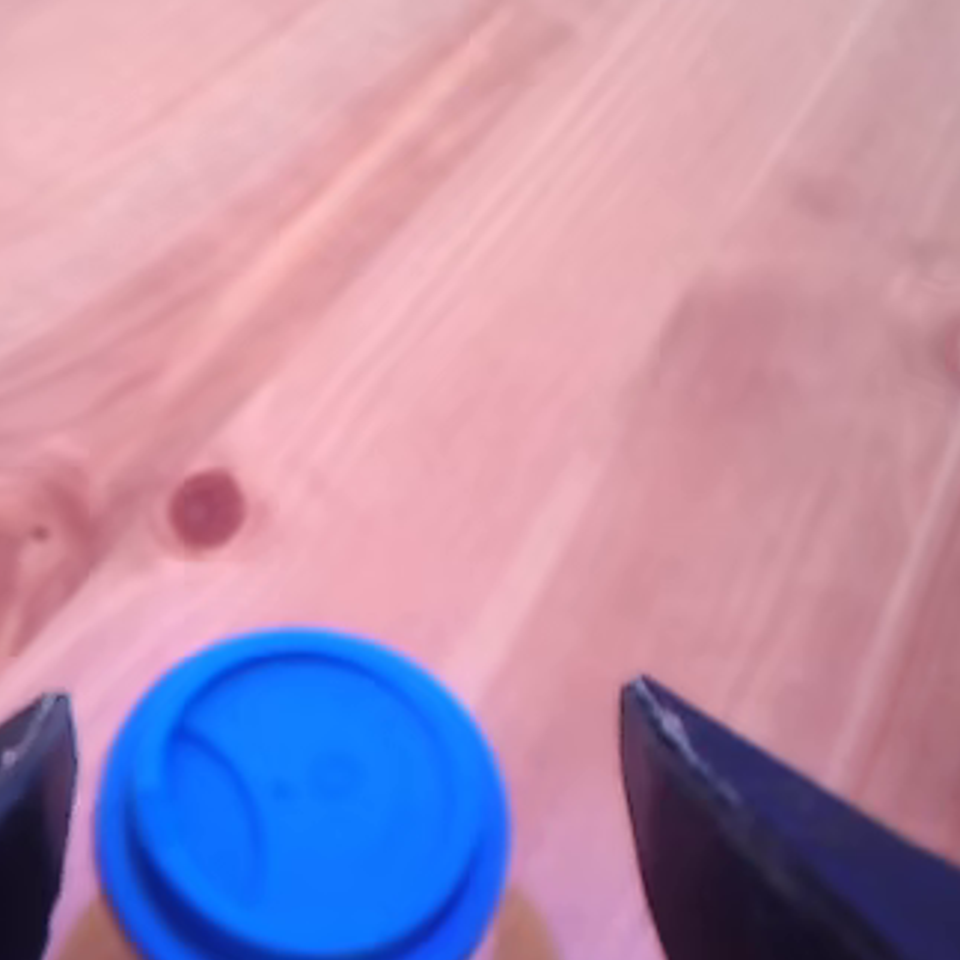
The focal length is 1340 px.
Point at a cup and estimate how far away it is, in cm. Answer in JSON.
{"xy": [301, 818], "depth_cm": 11.2}
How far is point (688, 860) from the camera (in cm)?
10.7
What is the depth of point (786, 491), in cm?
19.7
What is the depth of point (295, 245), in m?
0.225
